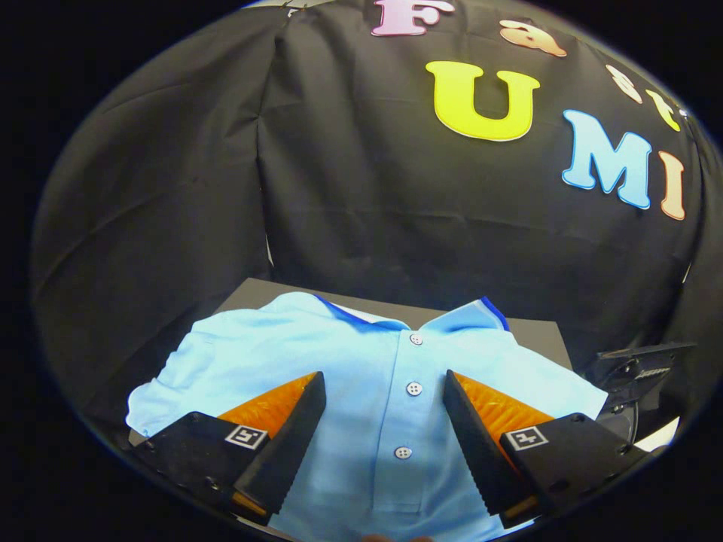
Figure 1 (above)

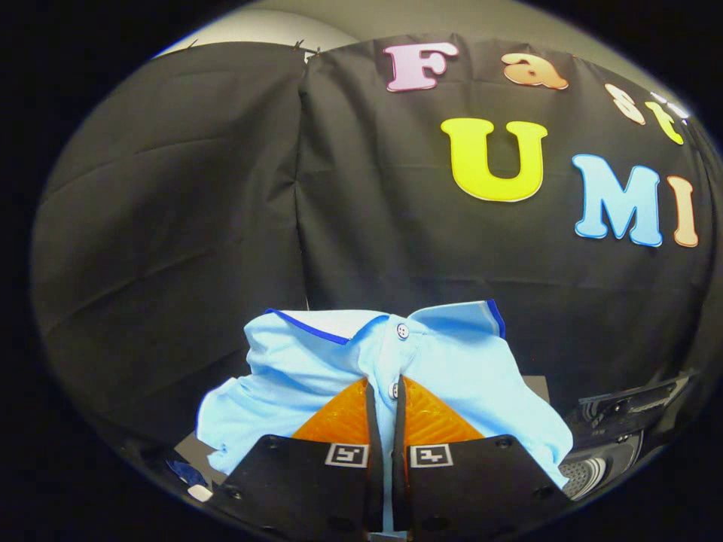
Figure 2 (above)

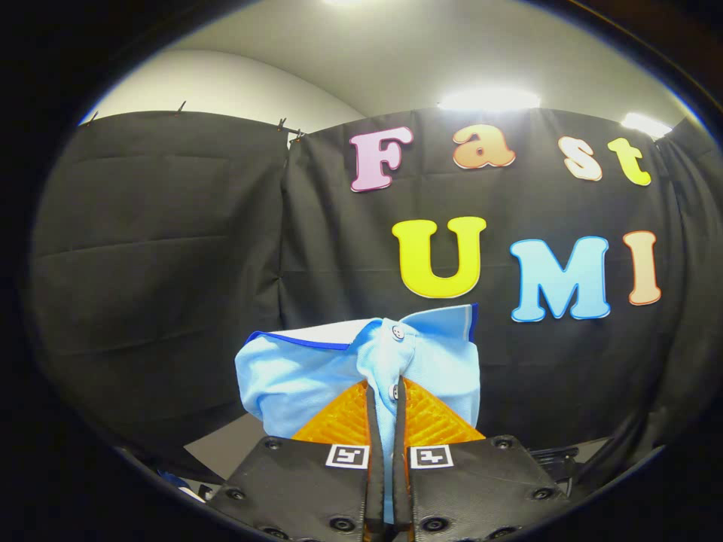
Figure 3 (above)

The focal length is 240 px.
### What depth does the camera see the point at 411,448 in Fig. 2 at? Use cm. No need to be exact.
6

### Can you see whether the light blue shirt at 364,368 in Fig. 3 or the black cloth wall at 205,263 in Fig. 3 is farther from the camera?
black cloth wall

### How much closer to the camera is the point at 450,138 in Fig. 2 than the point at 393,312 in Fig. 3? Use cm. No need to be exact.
26

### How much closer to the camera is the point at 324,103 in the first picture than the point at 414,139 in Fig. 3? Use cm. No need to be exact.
30

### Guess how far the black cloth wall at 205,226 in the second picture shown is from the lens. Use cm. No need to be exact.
52

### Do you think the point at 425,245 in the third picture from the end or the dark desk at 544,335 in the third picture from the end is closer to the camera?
dark desk at 544,335 in the third picture from the end

